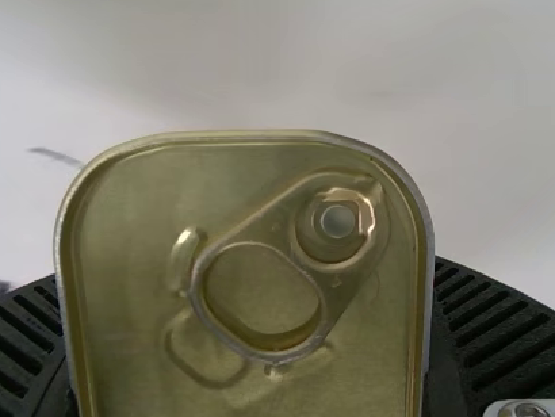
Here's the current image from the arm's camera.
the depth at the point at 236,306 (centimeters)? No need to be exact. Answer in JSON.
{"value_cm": 8}
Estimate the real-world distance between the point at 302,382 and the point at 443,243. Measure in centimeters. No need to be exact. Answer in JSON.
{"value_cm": 15}
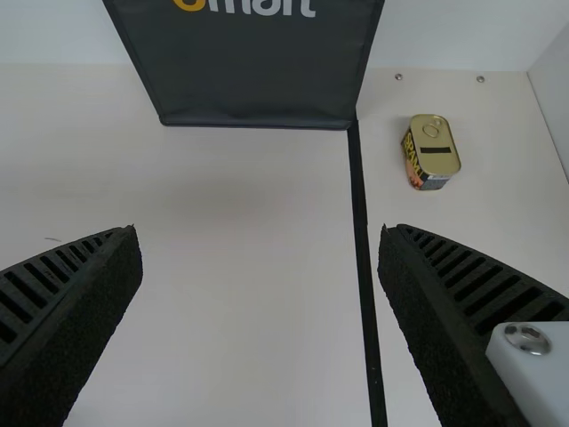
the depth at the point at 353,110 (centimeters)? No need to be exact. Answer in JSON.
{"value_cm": 51}
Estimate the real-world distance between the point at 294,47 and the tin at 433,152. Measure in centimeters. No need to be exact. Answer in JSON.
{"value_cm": 23}
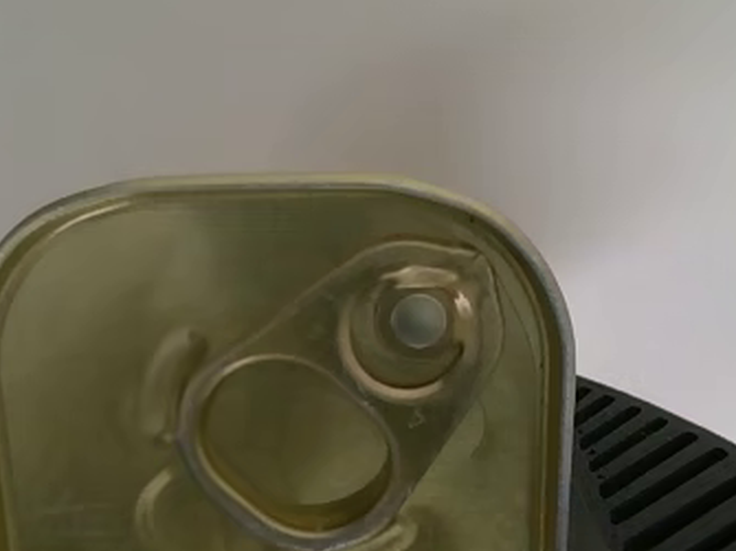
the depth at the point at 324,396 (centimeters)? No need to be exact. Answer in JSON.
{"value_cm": 8}
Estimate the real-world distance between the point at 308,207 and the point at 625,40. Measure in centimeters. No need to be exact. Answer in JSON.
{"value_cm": 11}
